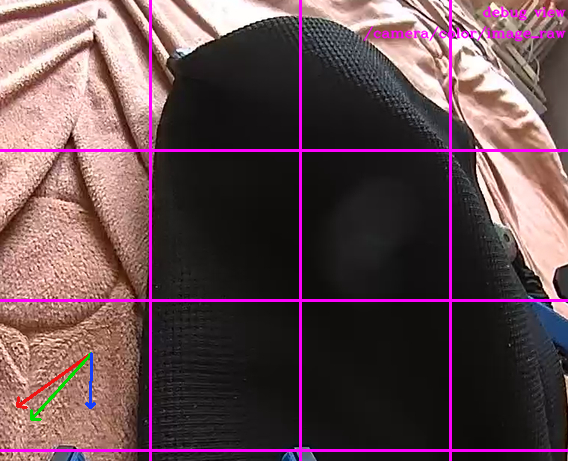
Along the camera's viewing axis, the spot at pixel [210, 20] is 11.6 in out.
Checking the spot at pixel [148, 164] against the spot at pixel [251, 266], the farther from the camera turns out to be the spot at pixel [148, 164].
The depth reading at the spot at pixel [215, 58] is 6.4 in.
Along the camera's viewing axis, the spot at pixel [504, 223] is 16.3 in out.
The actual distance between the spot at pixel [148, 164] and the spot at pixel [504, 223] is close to 14.0 in.
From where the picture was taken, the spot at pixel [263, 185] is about 6.4 in away.
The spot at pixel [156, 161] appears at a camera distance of 6.8 in.
